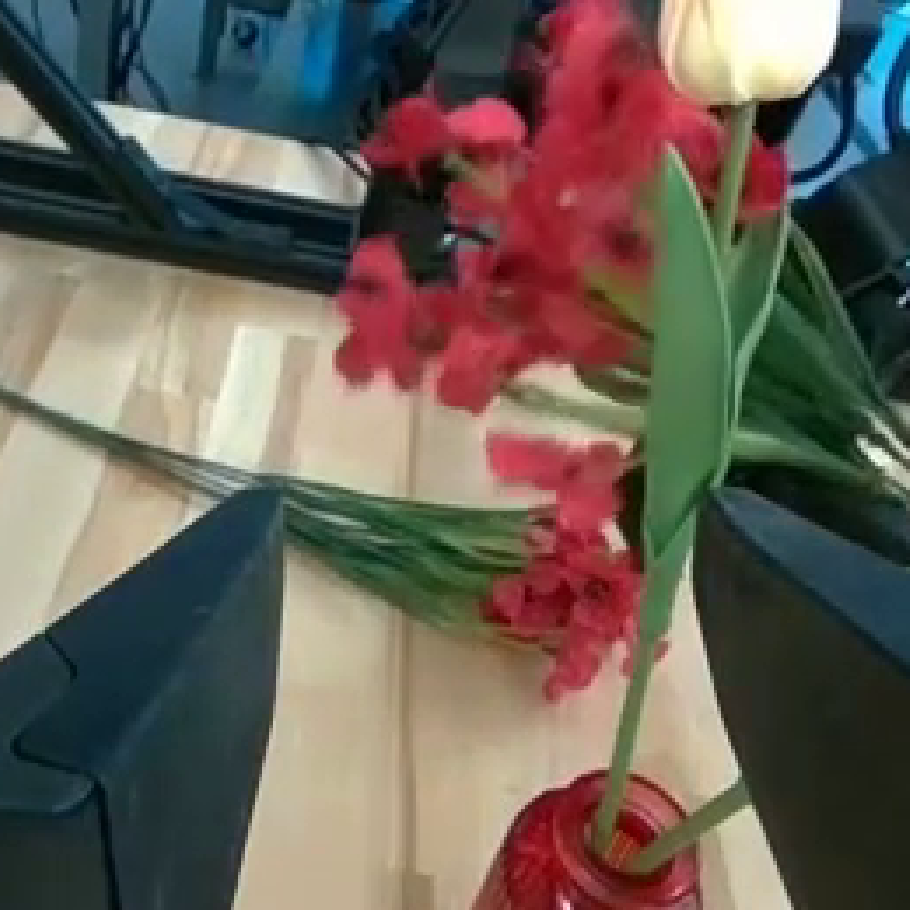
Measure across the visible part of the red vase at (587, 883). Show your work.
Real size: about 5.1 cm
Opposite edges: (484, 883), (698, 883)
Size in pixels = 698 - 484 = 214 px
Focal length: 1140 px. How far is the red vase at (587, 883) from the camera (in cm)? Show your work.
Depth = focal length * real size / size in pixels = 1140 * 5.1 / 214 = 27.2 cm
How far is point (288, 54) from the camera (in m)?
2.851
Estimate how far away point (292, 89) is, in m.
2.725
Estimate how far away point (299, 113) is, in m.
2.621
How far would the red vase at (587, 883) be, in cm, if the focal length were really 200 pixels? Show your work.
Depth = focal length * real size / size in pixels = 200 * 5.1 / 214 = 4.8 cm
